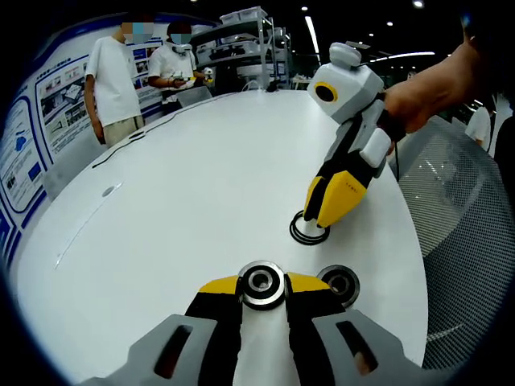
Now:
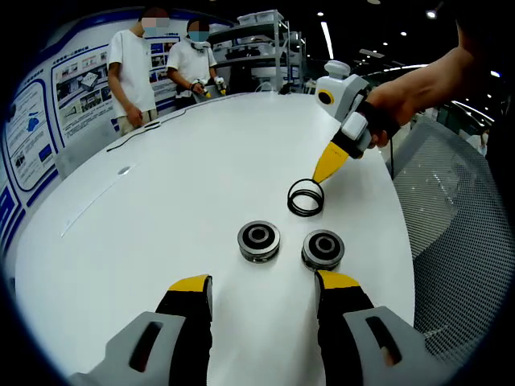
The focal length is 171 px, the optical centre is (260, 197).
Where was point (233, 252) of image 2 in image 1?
hidden
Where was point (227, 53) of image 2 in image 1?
[211, 54]
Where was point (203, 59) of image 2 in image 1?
[185, 63]
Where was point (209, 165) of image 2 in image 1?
[197, 183]
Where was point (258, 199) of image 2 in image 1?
[255, 227]
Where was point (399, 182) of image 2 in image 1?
[405, 186]
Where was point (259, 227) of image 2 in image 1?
[261, 270]
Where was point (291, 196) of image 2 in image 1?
[293, 220]
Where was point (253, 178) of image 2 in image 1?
[247, 199]
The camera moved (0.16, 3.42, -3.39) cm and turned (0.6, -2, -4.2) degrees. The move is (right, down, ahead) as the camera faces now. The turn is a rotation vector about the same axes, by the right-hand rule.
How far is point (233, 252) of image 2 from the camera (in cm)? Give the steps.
Same point in image 1: hidden, so can't triangulate
Depth by eye: about 17.0 cm
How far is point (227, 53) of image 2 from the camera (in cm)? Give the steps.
Same point in image 1: (211, 54)
Lens distortion: too large to triangulate
Depth by eye: about 177.9 cm
